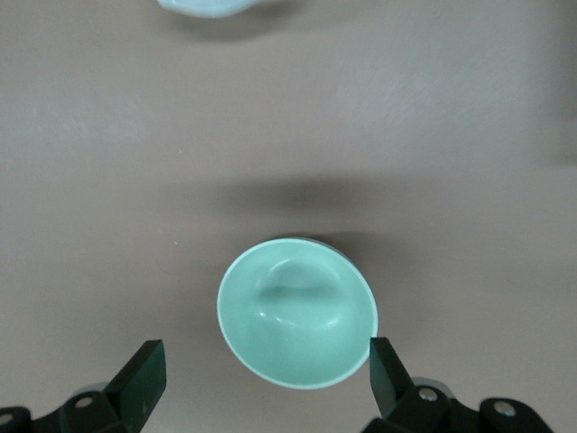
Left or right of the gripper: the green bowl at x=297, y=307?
Right, I think.

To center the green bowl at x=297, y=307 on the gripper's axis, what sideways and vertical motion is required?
Move 0.019m right and 0.048m down.

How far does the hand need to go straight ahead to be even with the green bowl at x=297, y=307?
About 0.172m along the axis.

